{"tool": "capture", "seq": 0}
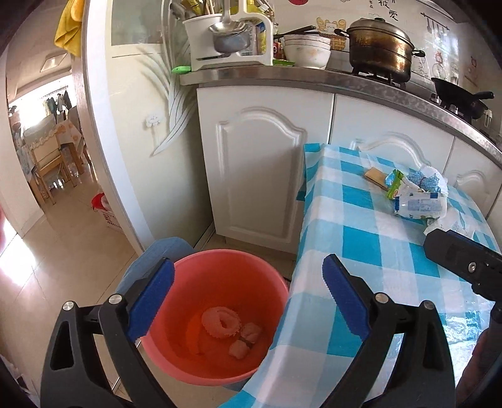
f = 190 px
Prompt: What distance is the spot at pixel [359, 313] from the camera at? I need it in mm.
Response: 63 millimeters

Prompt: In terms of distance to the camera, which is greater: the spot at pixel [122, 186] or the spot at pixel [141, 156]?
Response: The spot at pixel [141, 156]

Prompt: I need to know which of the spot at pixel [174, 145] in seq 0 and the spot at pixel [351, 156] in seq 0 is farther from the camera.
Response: The spot at pixel [174, 145] in seq 0

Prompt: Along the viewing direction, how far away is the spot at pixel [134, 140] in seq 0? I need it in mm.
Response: 438 millimeters

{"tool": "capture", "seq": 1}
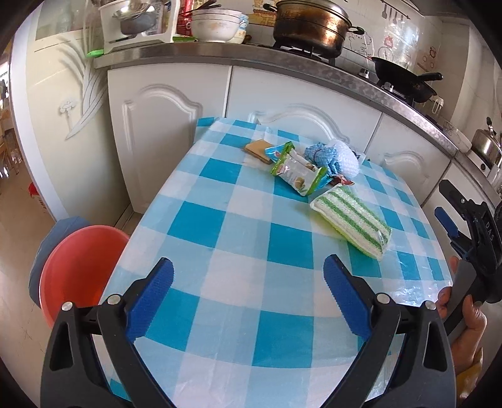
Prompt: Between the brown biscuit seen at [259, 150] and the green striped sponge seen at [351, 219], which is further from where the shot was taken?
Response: The brown biscuit

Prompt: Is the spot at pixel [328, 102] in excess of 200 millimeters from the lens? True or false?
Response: True

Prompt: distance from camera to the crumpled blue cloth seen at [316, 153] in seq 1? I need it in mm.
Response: 314 millimeters

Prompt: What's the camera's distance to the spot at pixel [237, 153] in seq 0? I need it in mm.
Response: 592 millimeters

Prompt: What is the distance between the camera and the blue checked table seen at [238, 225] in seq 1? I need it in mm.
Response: 226 millimeters

